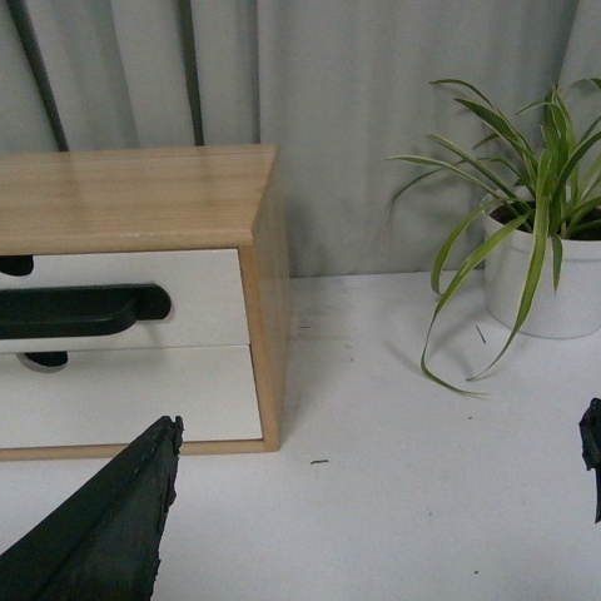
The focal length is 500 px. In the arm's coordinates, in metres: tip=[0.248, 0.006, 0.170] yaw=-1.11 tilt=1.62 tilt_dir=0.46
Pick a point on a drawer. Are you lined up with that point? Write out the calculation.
Drawer: at (202, 294)
Going straight down, the gripper lands: below the picture
Gap right in the picture ~ -0.094 m
Gap up in the picture ~ 0.235 m
Picture right, in the arm's axes = (cos(yaw), sin(yaw)) = (cos(-1.11), sin(-1.11)) = (0.445, -0.896)
Picture up, in the arm's axes = (-sin(yaw), cos(yaw)) = (0.896, 0.445)
Move = gap right * picture right + gap up * picture up = -0.094 * (0.445, -0.896) + 0.235 * (0.896, 0.445) = (0.169, 0.189) m
New position = tip + move = (0.248, 0.006) + (0.169, 0.189) = (0.417, 0.195) m
Length of the move = sqrt(0.169**2 + 0.189**2) = 0.254 m
Lined up (within 0.02 m)? 0.254 >= 0.02, so no
